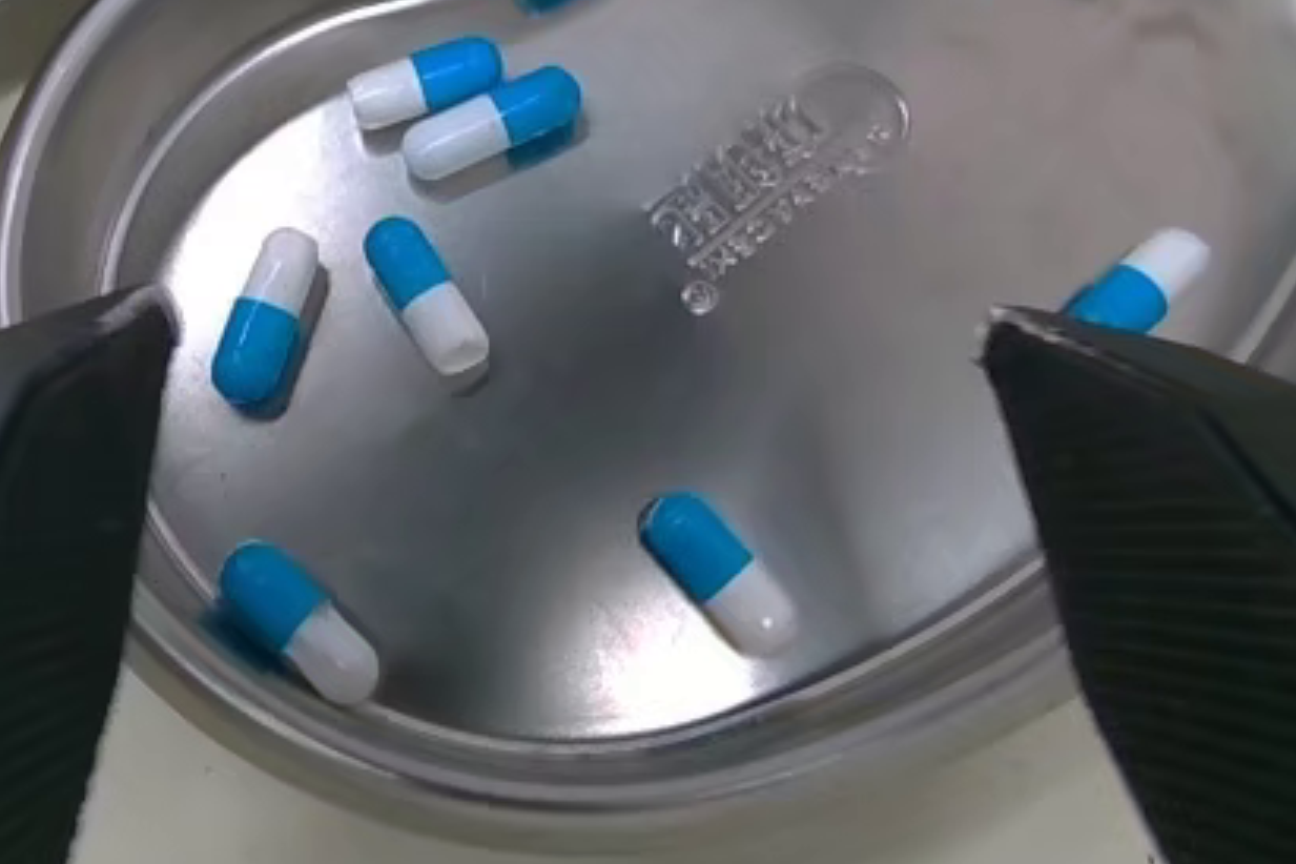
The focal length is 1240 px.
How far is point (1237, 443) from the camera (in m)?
0.071
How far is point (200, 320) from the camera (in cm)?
14.5
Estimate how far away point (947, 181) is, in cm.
15.7
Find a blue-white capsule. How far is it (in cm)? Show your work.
Position in the image: (688, 537)
Edge pixels: (655, 501), (784, 644)
Size in pixels = √((784 - 655)² + (644 - 501)²) = 193 px
Physical size ≈ 2.1 cm
Depth = focal length × physical size / size in pixels = 1240 × 2.1 / 193 = 13.5 cm
